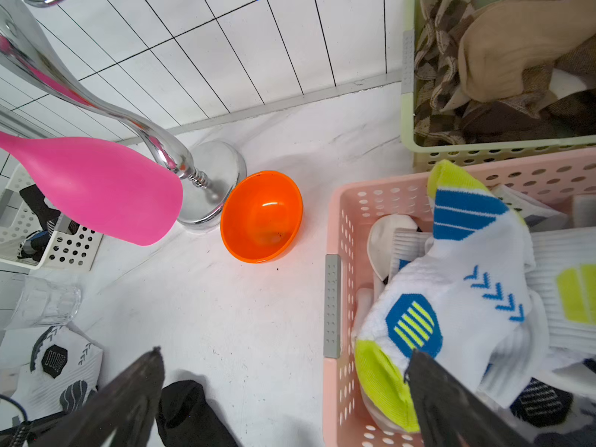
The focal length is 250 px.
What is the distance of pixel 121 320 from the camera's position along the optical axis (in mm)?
403

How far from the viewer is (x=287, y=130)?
0.41 meters

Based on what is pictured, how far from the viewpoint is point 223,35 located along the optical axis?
363mm

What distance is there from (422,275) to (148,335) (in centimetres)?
39.2

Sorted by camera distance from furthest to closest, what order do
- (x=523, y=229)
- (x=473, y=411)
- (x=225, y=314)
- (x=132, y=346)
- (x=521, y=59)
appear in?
(x=132, y=346) → (x=225, y=314) → (x=521, y=59) → (x=523, y=229) → (x=473, y=411)

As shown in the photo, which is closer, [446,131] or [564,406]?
[564,406]

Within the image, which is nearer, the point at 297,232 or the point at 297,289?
the point at 297,232

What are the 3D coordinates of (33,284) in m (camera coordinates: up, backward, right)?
(-0.094, -0.392, -0.442)

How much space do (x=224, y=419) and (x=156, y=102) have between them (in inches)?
20.71

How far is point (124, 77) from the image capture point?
0.44 m

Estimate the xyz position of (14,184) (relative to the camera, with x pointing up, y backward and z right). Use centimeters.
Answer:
(8.6, -55.0, -66.8)

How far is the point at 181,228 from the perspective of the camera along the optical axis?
420 millimetres

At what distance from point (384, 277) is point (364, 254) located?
0.118ft

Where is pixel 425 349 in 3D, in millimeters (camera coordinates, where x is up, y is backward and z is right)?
(-90, -196, 97)

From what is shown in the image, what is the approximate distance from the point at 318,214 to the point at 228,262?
14.8cm

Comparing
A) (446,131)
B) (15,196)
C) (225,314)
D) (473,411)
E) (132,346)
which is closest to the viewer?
(473,411)

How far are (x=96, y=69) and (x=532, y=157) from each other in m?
0.62

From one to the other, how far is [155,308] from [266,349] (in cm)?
20.5

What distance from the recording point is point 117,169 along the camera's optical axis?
0.20m

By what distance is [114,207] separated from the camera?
205 mm

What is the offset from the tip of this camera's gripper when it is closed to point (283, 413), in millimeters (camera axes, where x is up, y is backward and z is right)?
(-147, -183, -12)

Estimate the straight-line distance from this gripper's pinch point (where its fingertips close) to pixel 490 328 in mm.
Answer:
155

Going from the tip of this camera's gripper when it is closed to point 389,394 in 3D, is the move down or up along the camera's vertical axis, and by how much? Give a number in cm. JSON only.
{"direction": "down", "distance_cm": 7.8}

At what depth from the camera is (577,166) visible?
198mm

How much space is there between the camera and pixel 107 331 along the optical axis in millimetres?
405

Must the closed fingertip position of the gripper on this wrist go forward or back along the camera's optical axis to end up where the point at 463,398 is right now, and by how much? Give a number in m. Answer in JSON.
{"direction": "back", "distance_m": 0.023}
